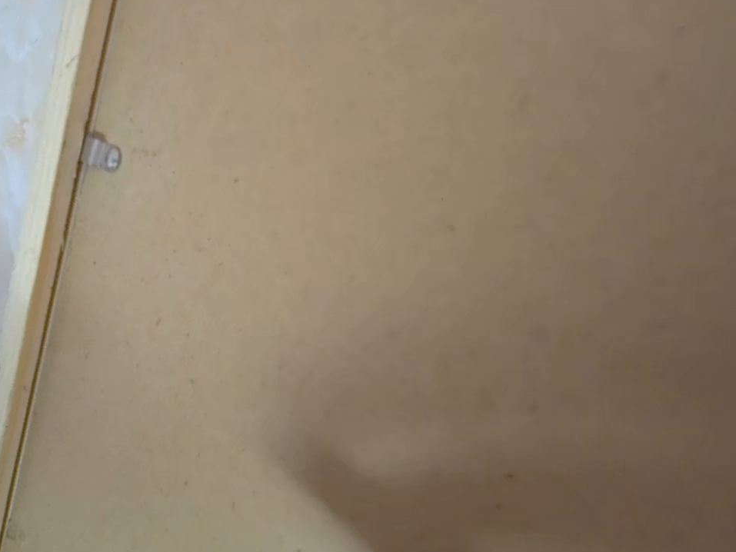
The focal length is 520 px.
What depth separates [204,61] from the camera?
13.3cm

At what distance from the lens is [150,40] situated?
142 mm

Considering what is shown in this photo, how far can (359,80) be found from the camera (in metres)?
0.115

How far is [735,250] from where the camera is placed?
90mm

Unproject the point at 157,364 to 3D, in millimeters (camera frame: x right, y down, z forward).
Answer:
(-58, 23, 133)

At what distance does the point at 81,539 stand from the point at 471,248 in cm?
13.9

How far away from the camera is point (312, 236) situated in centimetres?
11.7

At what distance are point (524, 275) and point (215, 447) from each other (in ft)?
0.260

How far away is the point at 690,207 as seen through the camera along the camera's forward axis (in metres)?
0.092

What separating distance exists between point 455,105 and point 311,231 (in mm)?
36

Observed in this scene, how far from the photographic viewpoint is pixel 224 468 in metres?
0.122

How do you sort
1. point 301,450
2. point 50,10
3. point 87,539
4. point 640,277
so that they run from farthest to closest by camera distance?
point 50,10, point 87,539, point 301,450, point 640,277

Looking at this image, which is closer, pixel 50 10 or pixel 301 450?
pixel 301 450

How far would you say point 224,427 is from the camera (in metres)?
0.123

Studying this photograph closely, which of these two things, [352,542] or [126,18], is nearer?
[352,542]

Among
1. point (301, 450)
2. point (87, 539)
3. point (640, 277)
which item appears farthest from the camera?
point (87, 539)

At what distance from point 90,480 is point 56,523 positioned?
2.4 centimetres

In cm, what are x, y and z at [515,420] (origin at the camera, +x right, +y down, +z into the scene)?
(2.4, 2.4, 9.8)

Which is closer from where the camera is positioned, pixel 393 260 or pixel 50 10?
pixel 393 260

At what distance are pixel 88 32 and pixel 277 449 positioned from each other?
0.435 feet

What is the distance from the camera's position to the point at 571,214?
9.7cm

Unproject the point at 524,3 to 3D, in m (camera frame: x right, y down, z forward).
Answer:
(0.025, -0.044, 0.104)

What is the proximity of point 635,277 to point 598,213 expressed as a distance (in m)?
0.011
